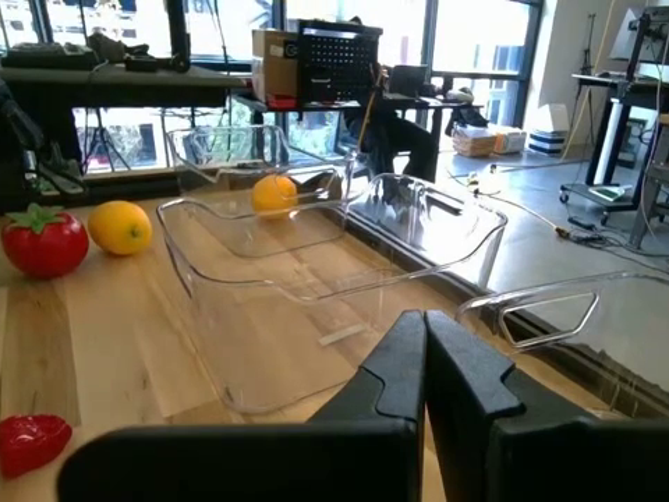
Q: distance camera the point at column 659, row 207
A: About 126.9 inches from the camera.
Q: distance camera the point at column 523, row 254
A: About 109.4 inches from the camera.
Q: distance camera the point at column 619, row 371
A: About 12.6 inches from the camera.
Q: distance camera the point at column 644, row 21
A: About 120.0 inches from the camera.
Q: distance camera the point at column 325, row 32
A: About 95.7 inches from the camera.
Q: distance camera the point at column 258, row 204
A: About 24.8 inches from the camera.
